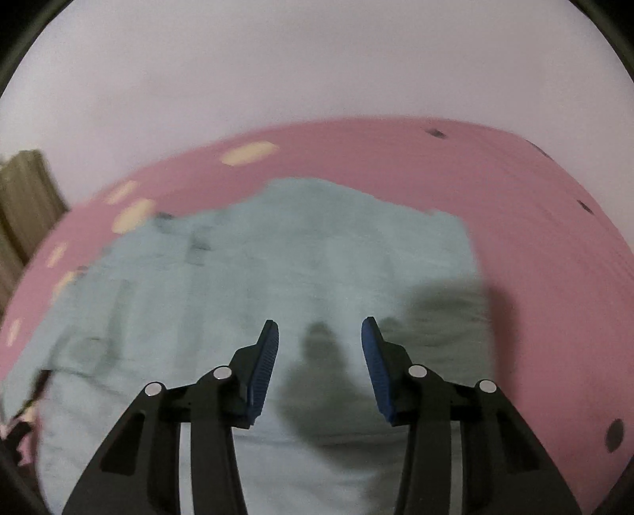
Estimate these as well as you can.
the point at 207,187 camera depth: 0.37 m
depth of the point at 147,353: 0.17 m
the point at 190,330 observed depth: 0.18 m
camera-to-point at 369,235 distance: 0.22 m
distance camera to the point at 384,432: 0.12 m
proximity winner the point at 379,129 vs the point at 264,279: the point at 264,279
